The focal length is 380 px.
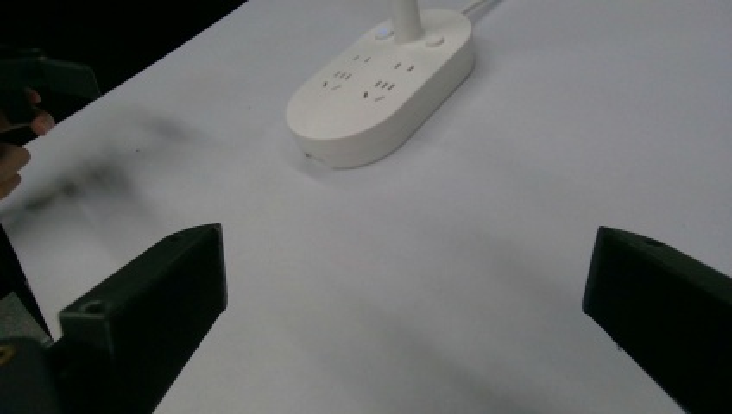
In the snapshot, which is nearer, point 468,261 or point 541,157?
point 468,261

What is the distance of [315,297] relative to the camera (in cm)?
21.3

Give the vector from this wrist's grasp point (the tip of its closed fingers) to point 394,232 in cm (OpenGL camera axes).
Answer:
(0.9, -0.9, -11.4)

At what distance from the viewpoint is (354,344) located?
0.190 meters

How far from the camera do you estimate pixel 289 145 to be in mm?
311

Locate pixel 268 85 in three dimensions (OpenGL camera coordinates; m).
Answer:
(-0.100, 0.125, -0.387)

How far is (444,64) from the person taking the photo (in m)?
0.272

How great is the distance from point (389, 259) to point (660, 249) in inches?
5.84

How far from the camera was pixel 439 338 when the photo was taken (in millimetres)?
180

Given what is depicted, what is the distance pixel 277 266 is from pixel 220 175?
120mm

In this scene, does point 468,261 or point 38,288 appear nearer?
point 468,261

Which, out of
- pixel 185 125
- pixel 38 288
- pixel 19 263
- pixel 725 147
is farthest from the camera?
pixel 185 125

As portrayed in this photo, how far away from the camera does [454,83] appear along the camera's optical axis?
0.290 metres

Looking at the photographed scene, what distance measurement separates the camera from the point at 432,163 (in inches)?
10.00

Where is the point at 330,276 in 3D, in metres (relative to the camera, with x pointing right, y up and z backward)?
(-0.020, -0.041, -0.219)

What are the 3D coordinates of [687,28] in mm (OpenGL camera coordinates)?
(229, 127, -265)

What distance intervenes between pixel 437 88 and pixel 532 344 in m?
0.186

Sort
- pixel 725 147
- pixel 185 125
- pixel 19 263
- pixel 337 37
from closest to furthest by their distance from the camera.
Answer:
1. pixel 725 147
2. pixel 19 263
3. pixel 185 125
4. pixel 337 37

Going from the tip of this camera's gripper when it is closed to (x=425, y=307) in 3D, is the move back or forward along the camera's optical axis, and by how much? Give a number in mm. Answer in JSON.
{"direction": "forward", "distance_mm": 79}

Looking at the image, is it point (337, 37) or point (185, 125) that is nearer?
point (185, 125)

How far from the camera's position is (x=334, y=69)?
0.308 m

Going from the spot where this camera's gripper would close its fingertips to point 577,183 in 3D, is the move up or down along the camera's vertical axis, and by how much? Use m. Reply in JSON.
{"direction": "up", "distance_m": 0.020}

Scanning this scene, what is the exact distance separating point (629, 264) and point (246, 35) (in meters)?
0.525

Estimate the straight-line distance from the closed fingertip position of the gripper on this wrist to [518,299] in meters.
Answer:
0.102

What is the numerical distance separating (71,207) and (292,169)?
0.740 feet

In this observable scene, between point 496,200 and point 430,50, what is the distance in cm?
13.6

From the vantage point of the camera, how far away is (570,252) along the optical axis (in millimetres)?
188
